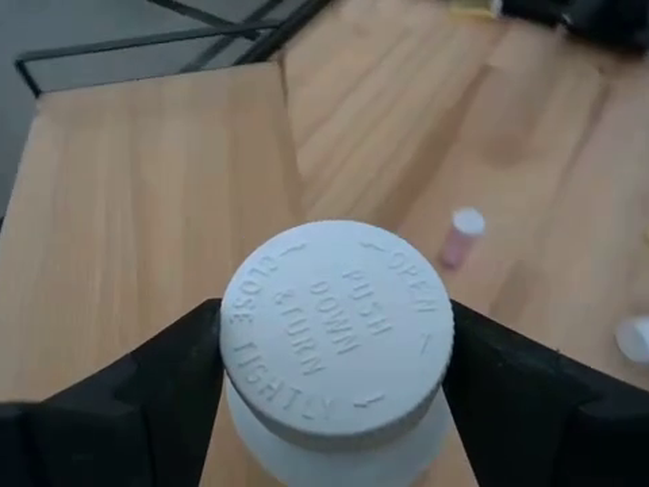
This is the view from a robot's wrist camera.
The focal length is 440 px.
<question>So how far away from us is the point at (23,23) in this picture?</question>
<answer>210.4 centimetres</answer>
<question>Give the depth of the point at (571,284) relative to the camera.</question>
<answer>41.3 centimetres</answer>
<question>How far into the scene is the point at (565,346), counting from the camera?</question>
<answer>38.2 centimetres</answer>
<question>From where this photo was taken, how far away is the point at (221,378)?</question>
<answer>9.6 centimetres</answer>
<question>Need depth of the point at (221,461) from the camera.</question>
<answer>19.8 centimetres</answer>
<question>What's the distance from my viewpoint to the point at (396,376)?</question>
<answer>8.6 centimetres</answer>
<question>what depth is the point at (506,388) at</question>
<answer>7.5 centimetres</answer>
